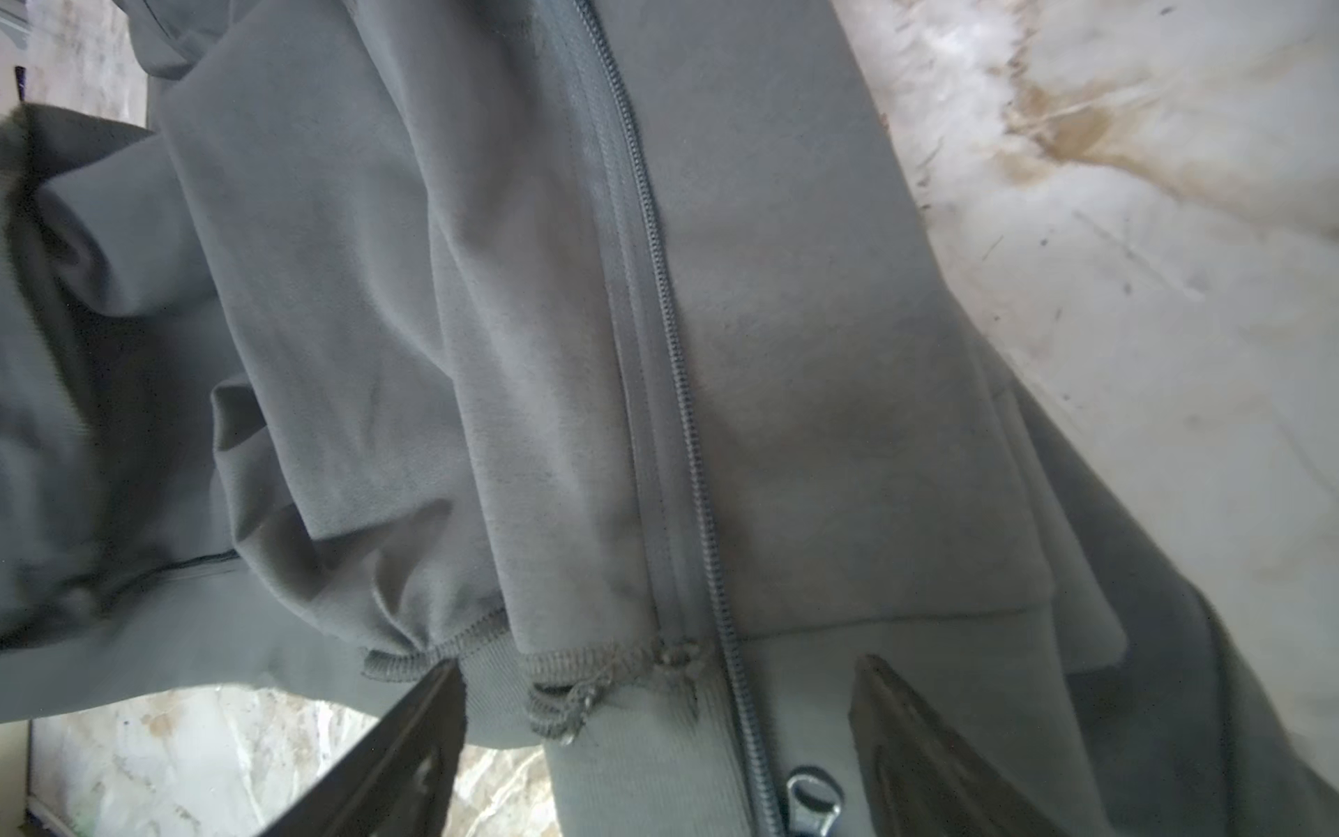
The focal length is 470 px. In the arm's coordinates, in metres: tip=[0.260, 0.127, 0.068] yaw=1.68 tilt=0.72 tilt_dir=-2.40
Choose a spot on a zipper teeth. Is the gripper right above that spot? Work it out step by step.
Zipper teeth: at (727, 635)
Where the gripper would land: (705, 635)
Error right in the picture ≈ 0.005 m
Error up in the picture ≈ 0.000 m
Picture right, in the arm's axes = (cos(yaw), sin(yaw)) = (cos(1.68), sin(1.68)) = (-0.109, 0.994)
Picture up, in the arm's axes = (-sin(yaw), cos(yaw)) = (-0.994, -0.109)
Move = error right * picture right + error up * picture up = 0.005 * (-0.109, 0.994) + 0.000 * (-0.994, -0.109) = (-0.001, 0.005) m
Target = tip + move = (0.260, 0.127) + (-0.001, 0.005) = (0.259, 0.132) m
Length of the move = sqrt((-0.001)^2 + 0.005^2) = 0.005 m
Lined up (within 0.02 m)? 0.005 < 0.02, so yes
